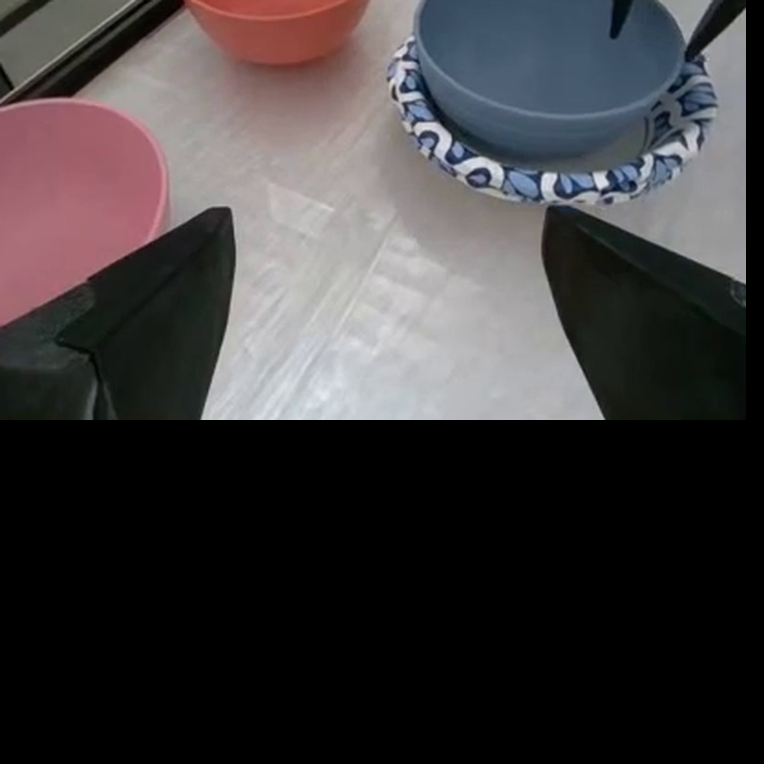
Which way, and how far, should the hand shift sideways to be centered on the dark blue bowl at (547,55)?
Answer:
Right: 13.9 centimetres.
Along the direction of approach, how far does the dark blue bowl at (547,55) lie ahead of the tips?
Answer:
About 31.4 centimetres.
